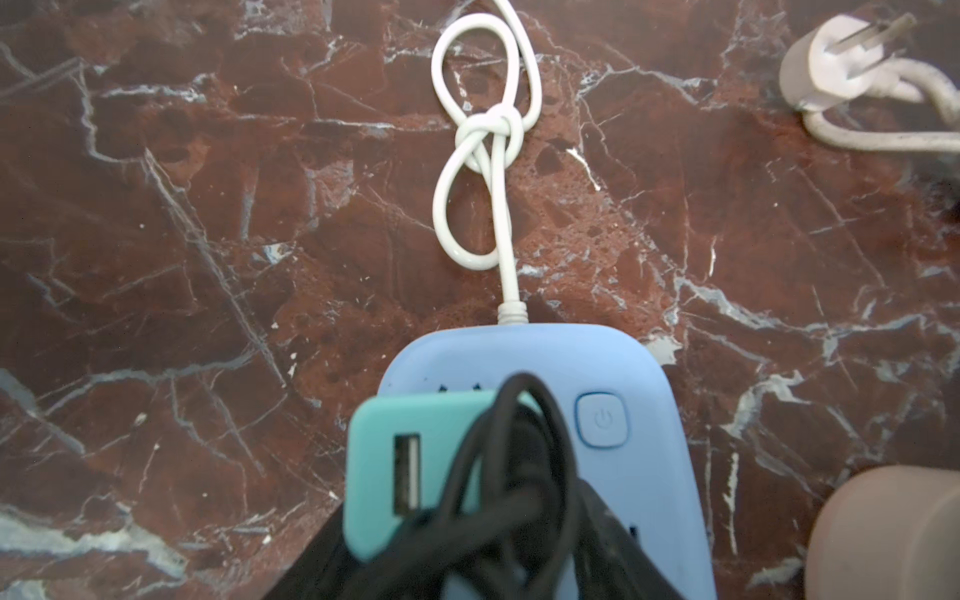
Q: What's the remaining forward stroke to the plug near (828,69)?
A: 4.9 in
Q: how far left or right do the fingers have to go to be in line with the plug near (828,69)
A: 6.8 in to the right
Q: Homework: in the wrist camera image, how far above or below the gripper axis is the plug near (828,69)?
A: 4.2 in up
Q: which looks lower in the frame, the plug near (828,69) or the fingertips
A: the fingertips
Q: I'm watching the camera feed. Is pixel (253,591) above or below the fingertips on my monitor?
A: below
